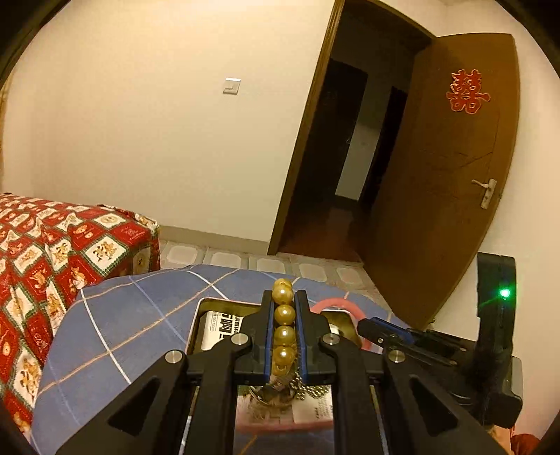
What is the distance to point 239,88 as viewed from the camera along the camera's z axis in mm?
957

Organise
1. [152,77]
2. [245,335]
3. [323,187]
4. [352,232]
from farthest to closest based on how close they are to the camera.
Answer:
1. [323,187]
2. [352,232]
3. [152,77]
4. [245,335]

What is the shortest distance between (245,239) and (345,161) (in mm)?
2114

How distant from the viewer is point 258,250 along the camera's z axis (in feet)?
4.958

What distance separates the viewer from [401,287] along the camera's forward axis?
1.219 meters

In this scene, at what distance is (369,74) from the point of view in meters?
2.158

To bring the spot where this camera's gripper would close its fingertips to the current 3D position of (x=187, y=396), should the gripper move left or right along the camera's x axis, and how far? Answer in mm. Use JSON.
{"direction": "left", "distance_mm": 33}

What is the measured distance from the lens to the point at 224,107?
1.001 meters

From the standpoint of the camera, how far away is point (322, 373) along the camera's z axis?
63mm

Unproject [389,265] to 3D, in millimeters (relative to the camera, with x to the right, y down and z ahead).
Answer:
(752, 167, 1369)

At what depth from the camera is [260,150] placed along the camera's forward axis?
116.0 centimetres

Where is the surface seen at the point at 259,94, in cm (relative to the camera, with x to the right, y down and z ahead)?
(-12.7, -81.2, 99.0)

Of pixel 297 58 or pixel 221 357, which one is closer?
pixel 221 357

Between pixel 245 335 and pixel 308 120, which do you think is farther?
pixel 308 120

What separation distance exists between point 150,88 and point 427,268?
1.933 meters

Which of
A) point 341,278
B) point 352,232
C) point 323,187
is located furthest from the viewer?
point 323,187

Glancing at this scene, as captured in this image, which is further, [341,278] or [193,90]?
[341,278]

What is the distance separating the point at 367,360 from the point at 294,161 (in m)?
1.264

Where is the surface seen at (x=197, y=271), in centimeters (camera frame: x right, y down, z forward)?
(-13.9, 4.9, 33.1)

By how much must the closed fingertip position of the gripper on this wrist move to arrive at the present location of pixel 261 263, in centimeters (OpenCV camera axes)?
(-13.4, 11.3, 130.2)

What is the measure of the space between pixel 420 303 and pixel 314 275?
2.381ft

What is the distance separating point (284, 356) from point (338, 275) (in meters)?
1.466

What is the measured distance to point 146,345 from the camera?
0.633ft

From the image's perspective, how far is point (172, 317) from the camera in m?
0.240

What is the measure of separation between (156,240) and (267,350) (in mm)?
506

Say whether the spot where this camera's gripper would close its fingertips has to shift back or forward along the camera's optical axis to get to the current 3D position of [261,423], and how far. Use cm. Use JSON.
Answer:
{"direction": "forward", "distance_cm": 2.6}

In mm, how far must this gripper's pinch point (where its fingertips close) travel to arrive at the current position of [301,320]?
38
